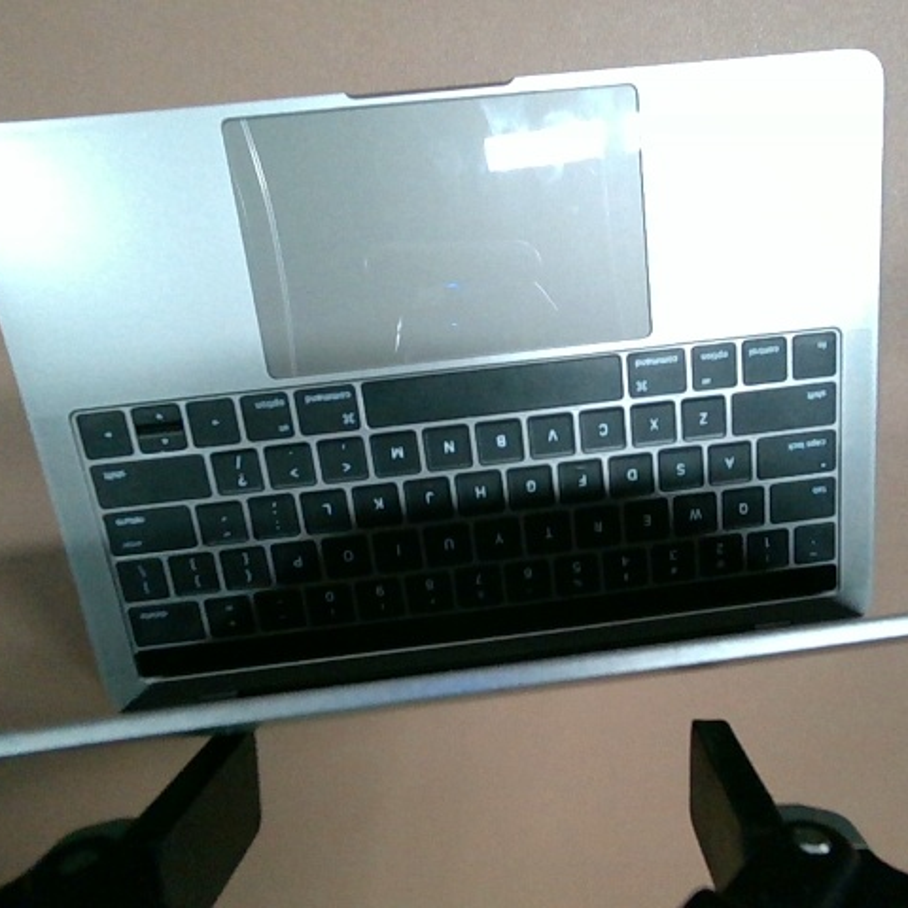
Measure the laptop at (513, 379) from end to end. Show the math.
Physical size ≈ 30.4 cm
Endpoints: (31, 422), (877, 347)
Size in pixels = √((877 − 31)² + (422 − 347)²) = 849 px
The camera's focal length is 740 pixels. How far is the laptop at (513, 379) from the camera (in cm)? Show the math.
Distance from the camera = focal length × physical size / size in pixels = 740 × 30.4 / 849 = 26.5 cm
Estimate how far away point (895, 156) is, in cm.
25.7
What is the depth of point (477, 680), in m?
0.292
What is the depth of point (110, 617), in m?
0.272
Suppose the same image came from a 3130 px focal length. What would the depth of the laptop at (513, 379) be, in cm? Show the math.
Distance from the camera = focal length × physical size / size in pixels = 3130 × 30.4 / 849 = 112.1 cm
